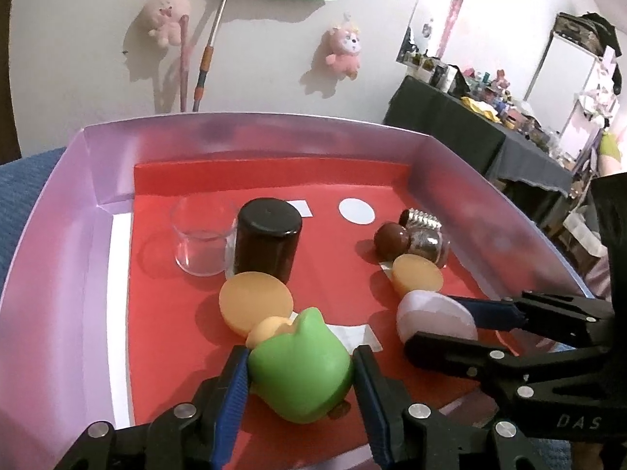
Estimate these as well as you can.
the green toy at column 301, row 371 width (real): 3.8 centimeters
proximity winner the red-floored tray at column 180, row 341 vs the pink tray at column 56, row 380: the pink tray
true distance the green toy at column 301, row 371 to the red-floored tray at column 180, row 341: 7.4 centimeters
